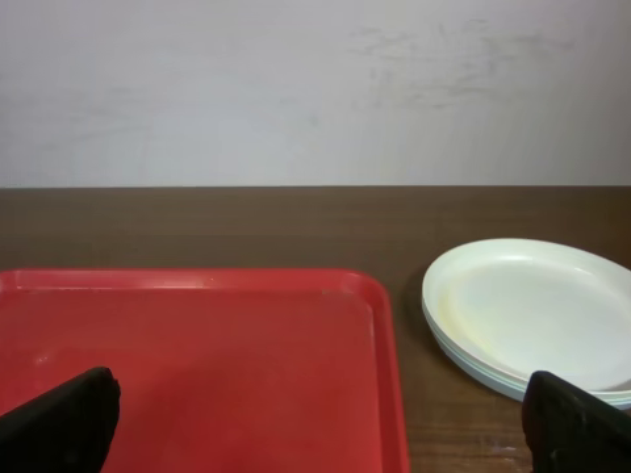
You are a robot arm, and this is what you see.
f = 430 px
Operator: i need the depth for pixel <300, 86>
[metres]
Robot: The camera is 0.560 meters from pixel <300, 86>.
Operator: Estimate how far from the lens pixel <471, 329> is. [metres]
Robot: 0.336 meters from the camera.
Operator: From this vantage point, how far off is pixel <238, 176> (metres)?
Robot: Its depth is about 0.633 meters.
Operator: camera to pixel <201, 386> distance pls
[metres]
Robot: Its depth is about 0.310 meters.
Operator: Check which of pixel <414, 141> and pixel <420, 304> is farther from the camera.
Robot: Farther: pixel <414, 141>
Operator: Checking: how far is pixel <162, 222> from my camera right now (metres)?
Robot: Depth: 0.546 meters.
